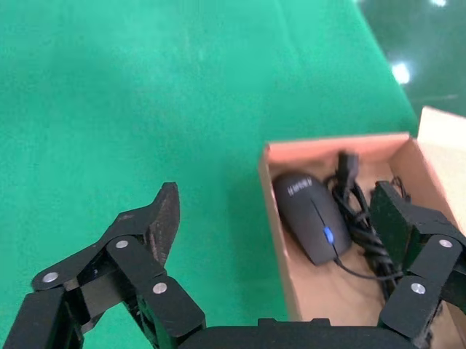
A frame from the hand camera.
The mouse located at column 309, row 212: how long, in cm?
9.6
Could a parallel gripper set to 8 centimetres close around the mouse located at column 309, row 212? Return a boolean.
True
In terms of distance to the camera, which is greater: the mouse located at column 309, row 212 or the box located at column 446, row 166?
box
